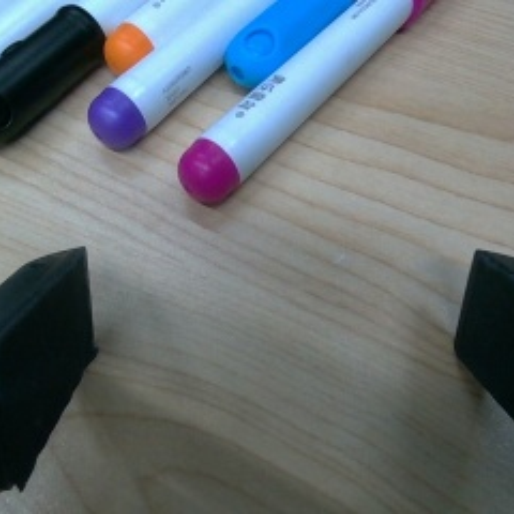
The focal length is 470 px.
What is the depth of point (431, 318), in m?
0.105
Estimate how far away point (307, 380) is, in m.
0.099
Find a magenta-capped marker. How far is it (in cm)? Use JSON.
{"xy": [279, 118], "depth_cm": 11.7}
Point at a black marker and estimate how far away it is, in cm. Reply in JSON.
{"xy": [26, 73], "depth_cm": 12.1}
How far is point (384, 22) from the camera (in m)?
0.135
